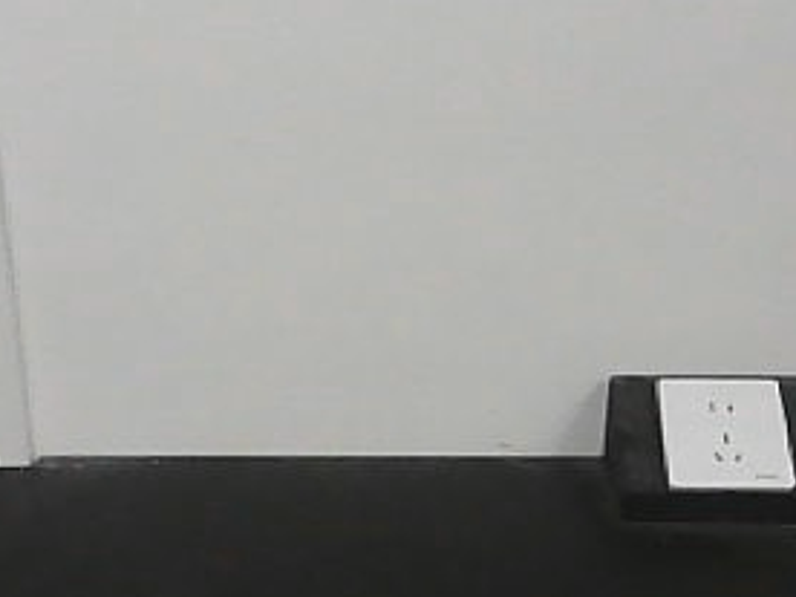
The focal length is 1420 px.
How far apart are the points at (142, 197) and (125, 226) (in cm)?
2.5
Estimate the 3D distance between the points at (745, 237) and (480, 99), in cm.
20.7
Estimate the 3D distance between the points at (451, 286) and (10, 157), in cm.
31.4
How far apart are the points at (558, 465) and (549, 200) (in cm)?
19.7
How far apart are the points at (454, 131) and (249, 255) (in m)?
0.17
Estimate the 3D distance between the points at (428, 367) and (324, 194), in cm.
14.9
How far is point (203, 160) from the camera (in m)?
0.96
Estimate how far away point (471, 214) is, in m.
0.97
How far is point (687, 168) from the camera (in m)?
0.95
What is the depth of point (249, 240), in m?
0.98
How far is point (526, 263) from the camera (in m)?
0.99
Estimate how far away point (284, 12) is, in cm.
91.7
